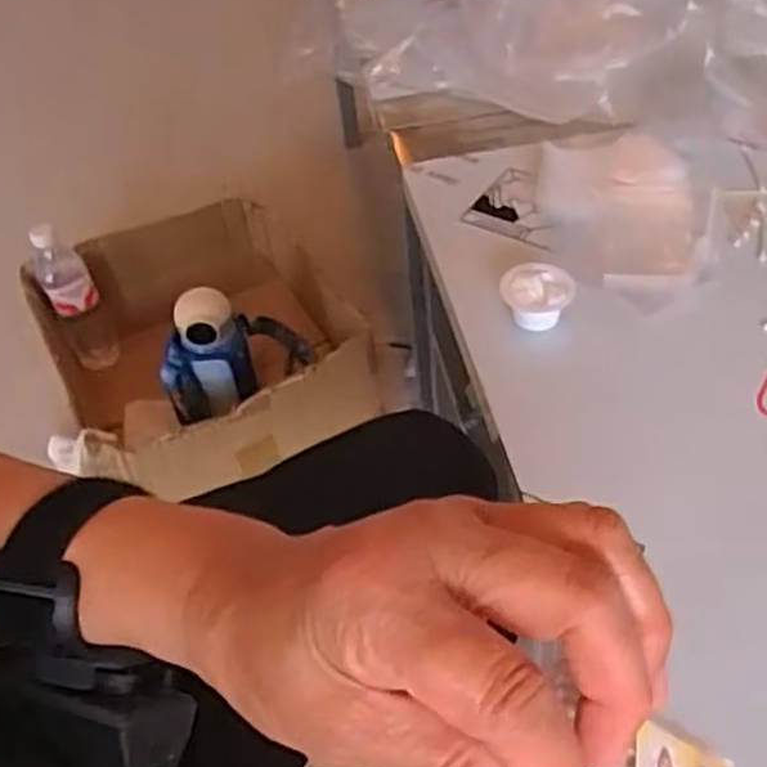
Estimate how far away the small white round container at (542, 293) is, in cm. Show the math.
Endpoints: (498, 291), (576, 291)
Real size ≈ 5.9 cm
Apparent size = 576 - 498 = 78 px
Focal length ≈ 880 px
Depth = focal length · real size / apparent size = 880 · 5.9 / 78 = 66.6 cm
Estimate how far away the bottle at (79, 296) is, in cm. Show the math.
Endpoints: (35, 227), (112, 365)
Real size ≈ 21.2 cm
Apparent size = √((112 - 35)² + (365 - 227)²) = 158 px
Depth = focal length · real size / apparent size = 880 · 21.2 / 158 = 118.1 cm
